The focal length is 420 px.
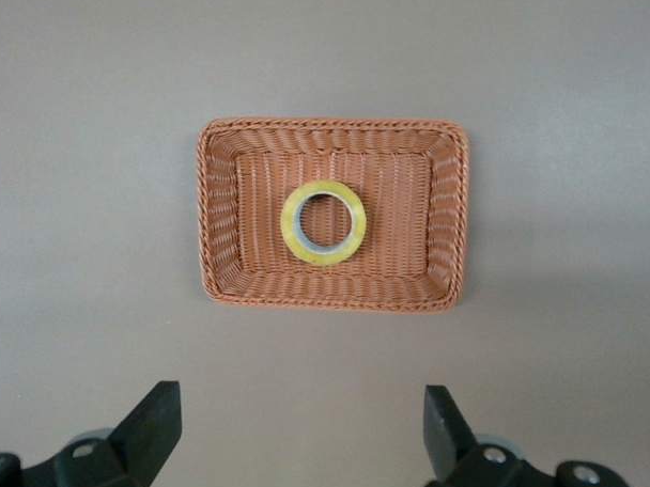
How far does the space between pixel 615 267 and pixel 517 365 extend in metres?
0.19

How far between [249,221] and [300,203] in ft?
0.30

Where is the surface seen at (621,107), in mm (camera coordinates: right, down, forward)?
(393, -181, 543)

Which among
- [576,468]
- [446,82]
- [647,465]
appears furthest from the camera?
[647,465]

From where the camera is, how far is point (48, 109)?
611 millimetres

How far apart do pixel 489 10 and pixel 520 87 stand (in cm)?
10.8

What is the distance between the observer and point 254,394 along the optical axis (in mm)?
639

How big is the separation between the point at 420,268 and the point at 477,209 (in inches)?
4.46

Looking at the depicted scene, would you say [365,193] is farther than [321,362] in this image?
No

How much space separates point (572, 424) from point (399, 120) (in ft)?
1.68

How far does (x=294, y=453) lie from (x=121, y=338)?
0.33 metres

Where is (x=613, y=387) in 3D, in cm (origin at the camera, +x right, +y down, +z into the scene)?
(41.9, 20.9, 58.9)

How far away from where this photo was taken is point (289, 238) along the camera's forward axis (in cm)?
56.2

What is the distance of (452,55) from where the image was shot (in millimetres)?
554

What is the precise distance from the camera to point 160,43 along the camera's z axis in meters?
0.58

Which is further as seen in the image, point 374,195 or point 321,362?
point 321,362

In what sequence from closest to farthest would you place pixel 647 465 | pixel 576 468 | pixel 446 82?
pixel 576 468 → pixel 446 82 → pixel 647 465

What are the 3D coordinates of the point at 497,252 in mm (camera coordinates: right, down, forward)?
(244, 13, 581)

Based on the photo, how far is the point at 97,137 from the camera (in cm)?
61.0

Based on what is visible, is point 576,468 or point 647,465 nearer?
point 576,468

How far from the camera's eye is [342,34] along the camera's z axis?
1.848 ft

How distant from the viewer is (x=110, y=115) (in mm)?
604

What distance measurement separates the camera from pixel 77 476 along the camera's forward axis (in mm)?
93
